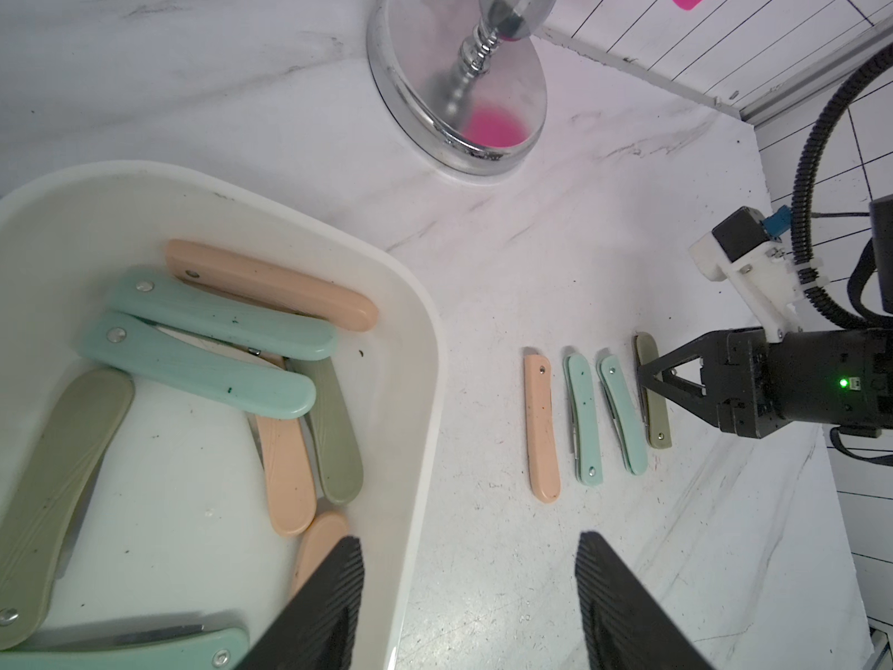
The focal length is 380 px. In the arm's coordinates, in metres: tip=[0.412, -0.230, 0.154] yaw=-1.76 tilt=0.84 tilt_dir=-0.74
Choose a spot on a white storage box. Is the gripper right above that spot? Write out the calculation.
White storage box: at (182, 556)
Spot straight below the gripper: (340, 485)
Gap right in the image ≈ -0.066 m
Gap up in the image ≈ -0.025 m
Image right, in the arm's axes = (cos(yaw), sin(yaw)) = (cos(-1.76), sin(-1.76)) = (-0.188, -0.982)
Image up, in the arm's axes = (-sin(yaw), cos(yaw)) = (0.982, -0.188)
Move = gap right × image right + gap up × image up = -0.066 × (-0.188, -0.982) + (-0.025) × (0.982, -0.188) = (-0.012, 0.070) m
New position = tip + move = (0.412, -0.230) + (-0.012, 0.070) = (0.400, -0.160) m
Distance to move = √((-0.012)² + 0.070²) = 0.071 m
Lined up (within 0.02 m)? 0.071 ≥ 0.02, so no
